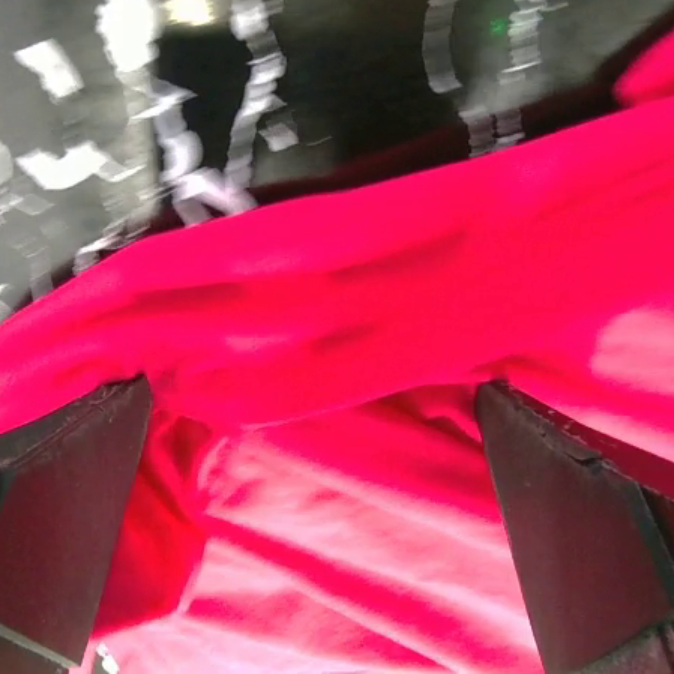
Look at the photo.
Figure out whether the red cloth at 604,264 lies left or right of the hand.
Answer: I'm going with right.
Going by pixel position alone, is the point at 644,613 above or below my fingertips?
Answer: In the image, the point at 644,613 is below the fingertips.
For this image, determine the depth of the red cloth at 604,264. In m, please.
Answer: Roughly 0.118 m.
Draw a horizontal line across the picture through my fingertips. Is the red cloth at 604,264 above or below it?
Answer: In the picture, the red cloth at 604,264 is above the fingertips.
